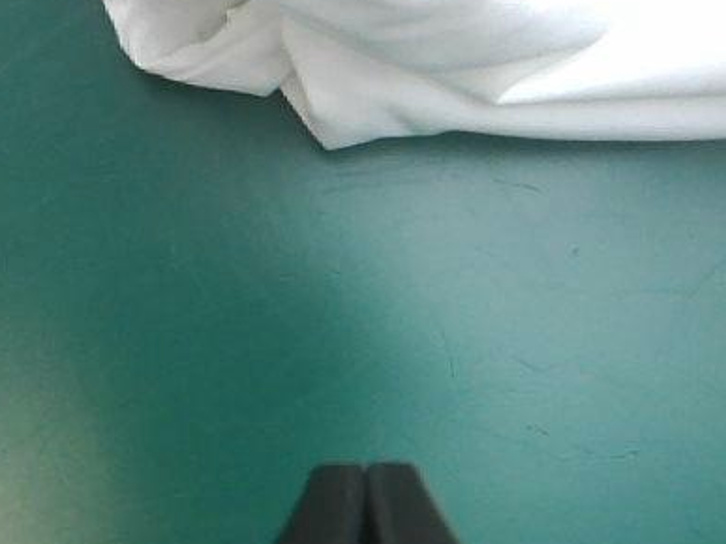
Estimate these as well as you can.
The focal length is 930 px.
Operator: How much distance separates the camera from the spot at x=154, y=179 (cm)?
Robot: approximately 28.9 cm
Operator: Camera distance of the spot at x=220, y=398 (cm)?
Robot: approximately 29.0 cm
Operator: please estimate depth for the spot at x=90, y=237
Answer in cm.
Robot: approximately 28.8 cm
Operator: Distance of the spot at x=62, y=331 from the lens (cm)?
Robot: approximately 28.8 cm
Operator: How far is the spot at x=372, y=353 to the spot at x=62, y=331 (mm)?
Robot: approximately 96 mm
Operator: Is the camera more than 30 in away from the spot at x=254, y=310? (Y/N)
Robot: N
